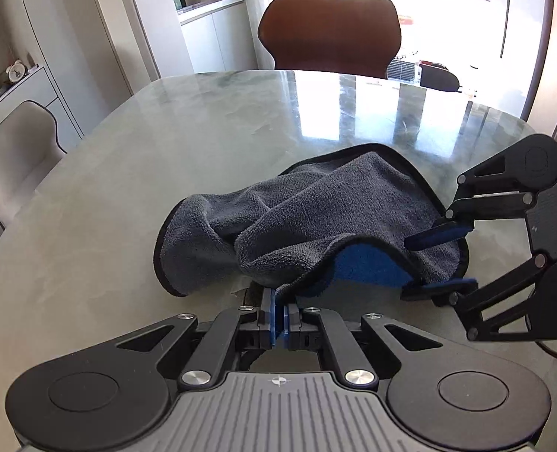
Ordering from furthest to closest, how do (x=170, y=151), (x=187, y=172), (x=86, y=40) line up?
(x=86, y=40), (x=170, y=151), (x=187, y=172)

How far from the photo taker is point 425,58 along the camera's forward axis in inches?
66.53

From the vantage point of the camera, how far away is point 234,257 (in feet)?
0.65

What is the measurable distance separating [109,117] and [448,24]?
2.28 meters

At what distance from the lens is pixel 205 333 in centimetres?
9.0

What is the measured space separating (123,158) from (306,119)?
0.28 m

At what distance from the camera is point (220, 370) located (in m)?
0.06

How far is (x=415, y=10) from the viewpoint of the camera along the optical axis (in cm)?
143.5

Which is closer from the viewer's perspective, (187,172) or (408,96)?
(187,172)

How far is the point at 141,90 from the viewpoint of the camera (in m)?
0.57

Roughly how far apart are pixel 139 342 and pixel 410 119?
399mm

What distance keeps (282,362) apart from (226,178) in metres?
0.20

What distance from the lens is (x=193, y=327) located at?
0.297 feet

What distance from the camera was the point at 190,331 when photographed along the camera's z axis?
0.09 m

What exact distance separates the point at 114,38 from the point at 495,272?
1613 millimetres

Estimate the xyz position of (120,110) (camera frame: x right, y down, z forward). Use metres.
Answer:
(-0.355, -0.263, 0.519)

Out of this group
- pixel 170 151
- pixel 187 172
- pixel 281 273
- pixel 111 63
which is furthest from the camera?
pixel 111 63

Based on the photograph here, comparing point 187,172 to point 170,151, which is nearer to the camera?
point 187,172

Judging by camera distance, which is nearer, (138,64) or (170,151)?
(170,151)

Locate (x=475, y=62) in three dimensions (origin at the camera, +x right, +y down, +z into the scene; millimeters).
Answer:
(1555, -1307, 1512)

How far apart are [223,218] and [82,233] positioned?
218 mm

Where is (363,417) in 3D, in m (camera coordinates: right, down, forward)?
(0.017, 0.037, 0.043)

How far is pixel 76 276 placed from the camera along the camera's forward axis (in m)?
0.25
